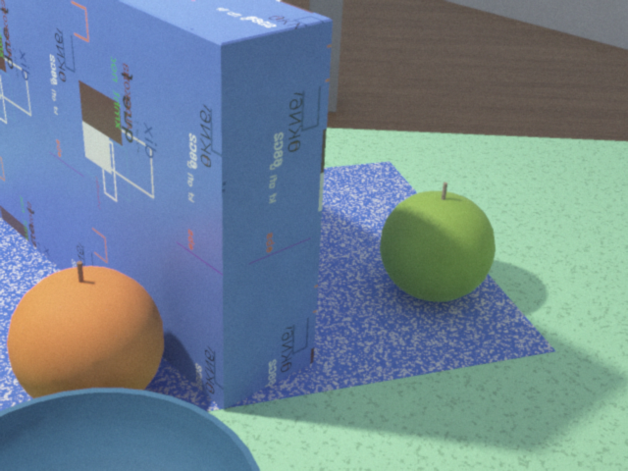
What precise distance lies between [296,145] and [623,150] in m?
0.42

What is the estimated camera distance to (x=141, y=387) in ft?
1.36

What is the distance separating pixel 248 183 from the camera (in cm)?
38.4

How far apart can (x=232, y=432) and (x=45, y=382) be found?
0.09 metres

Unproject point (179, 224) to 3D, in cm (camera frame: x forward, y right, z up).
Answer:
(41.1, -6.2, 0.5)

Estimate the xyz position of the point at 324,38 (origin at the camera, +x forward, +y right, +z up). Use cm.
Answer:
(37.9, 0.4, 8.3)

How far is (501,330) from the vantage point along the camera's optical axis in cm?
50.4

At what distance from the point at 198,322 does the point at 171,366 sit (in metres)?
0.05

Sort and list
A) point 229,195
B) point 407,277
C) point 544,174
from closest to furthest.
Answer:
point 229,195 → point 407,277 → point 544,174

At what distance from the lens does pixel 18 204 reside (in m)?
0.56

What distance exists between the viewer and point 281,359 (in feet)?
1.48

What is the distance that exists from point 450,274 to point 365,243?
0.10 m

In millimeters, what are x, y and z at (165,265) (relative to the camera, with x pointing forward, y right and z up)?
(433, -72, -15)

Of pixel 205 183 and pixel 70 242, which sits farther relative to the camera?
pixel 70 242

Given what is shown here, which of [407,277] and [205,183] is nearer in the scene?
[205,183]

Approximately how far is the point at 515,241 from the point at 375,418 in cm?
20.5

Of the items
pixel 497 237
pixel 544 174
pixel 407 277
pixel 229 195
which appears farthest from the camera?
pixel 544 174

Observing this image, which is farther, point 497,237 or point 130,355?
point 497,237

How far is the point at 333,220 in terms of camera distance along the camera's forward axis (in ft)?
1.98

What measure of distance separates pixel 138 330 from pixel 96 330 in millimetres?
20

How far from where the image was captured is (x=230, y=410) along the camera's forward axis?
0.44m

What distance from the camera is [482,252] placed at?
49.6cm

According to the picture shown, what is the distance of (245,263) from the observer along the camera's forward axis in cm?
40.3
